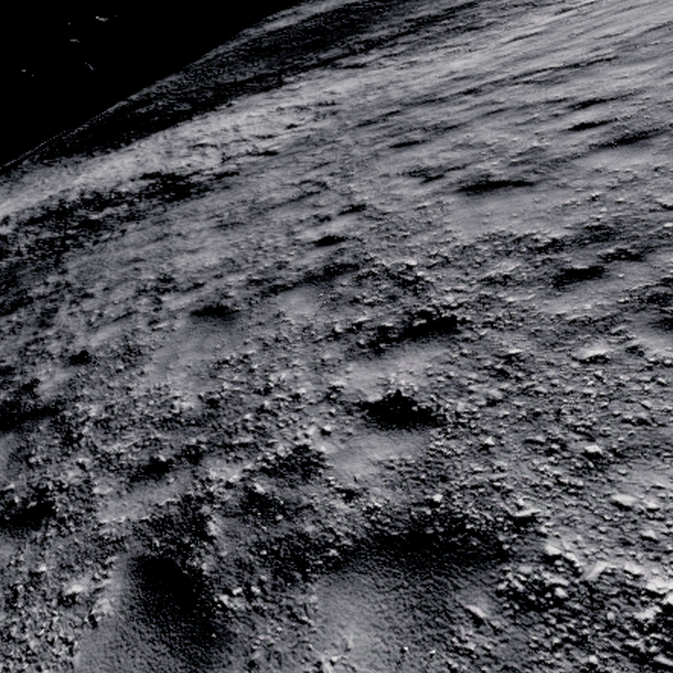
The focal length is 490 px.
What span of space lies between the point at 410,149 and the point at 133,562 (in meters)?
8.56

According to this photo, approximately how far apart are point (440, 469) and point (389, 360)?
1.36 metres

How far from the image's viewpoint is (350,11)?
40.7m

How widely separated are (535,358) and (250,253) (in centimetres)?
573

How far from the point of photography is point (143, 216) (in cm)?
1525

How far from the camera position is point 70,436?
5686 millimetres

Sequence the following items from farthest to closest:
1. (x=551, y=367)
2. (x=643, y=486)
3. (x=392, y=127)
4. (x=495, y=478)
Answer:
(x=392, y=127)
(x=551, y=367)
(x=495, y=478)
(x=643, y=486)

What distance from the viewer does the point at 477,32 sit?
20.9 meters

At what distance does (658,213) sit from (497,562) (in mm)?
3675

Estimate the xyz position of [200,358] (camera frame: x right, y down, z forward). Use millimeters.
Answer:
(-1575, 267, 5833)

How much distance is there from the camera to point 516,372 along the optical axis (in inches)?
137

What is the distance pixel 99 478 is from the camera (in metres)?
4.70

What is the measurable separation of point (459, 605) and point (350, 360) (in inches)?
96.9

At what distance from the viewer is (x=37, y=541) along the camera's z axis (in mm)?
4359

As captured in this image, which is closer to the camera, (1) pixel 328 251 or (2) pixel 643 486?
(2) pixel 643 486

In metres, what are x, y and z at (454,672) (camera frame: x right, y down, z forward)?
(0.54, 1.54, 2.15)

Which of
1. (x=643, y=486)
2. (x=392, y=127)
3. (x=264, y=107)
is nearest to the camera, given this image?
(x=643, y=486)

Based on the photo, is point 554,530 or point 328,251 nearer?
point 554,530

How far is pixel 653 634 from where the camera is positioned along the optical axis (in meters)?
1.93

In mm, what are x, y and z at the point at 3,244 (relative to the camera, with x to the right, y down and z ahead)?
(-13140, -3625, 20514)

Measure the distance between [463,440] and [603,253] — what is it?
2.33 m

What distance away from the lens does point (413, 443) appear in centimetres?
335

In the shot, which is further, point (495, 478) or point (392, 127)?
point (392, 127)
